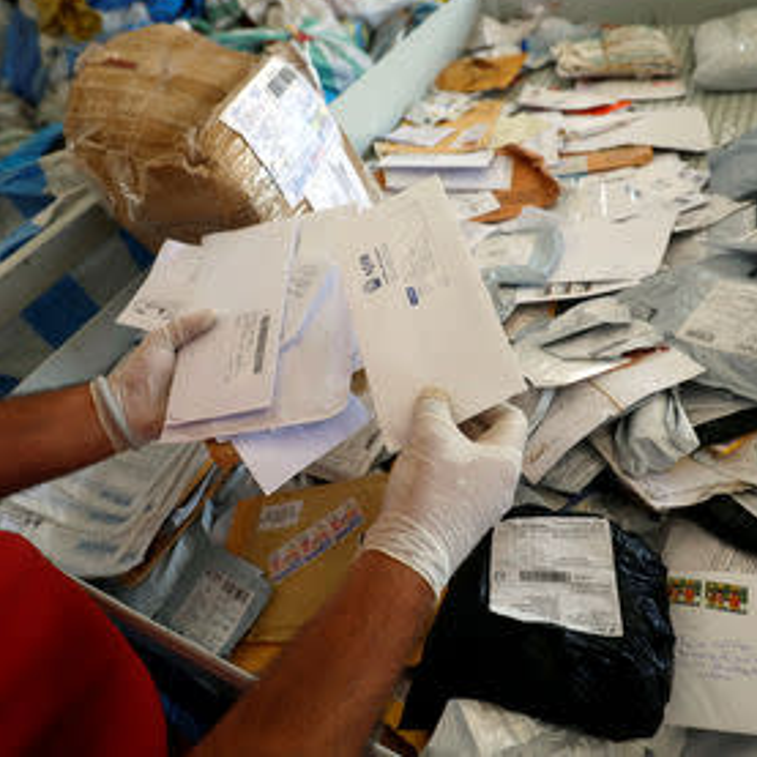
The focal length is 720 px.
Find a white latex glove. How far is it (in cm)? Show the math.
Pixel: (446, 487)
Endpoints: (405, 564), (501, 405)
Apparent size = sqrt((501 - 405)^2 + (564 - 405)^2) = 186 px
True size: about 15.8 cm
Depth = focal length * true size / apparent size = 720 * 15.8 / 186 = 61.2 cm
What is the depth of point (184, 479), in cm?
79.2
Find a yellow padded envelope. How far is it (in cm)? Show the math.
Pixel: (304, 547)
Endpoints: (247, 640), (381, 474)
Apparent size = sqrt((381 - 247)^2 + (640 - 474)^2) = 213 px
True size: about 23.7 cm
Depth = focal length * true size / apparent size = 720 * 23.7 / 213 = 80.1 cm
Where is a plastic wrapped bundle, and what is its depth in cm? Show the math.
Pixel: (189, 135)
Endpoints: (69, 94), (370, 195)
Apparent size = sqrt((370 - 69)^2 + (195 - 94)^2) = 317 px
True size: about 38.8 cm
Depth = focal length * true size / apparent size = 720 * 38.8 / 317 = 88.1 cm
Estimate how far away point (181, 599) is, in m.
0.756
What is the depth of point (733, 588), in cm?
66.4
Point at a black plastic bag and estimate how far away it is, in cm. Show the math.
Pixel: (553, 651)
Endpoints: (419, 665), (673, 643)
Apparent size = sqrt((673 - 419)^2 + (665 - 643)^2) = 255 px
True size: about 21.8 cm
Depth = focal length * true size / apparent size = 720 * 21.8 / 255 = 61.6 cm
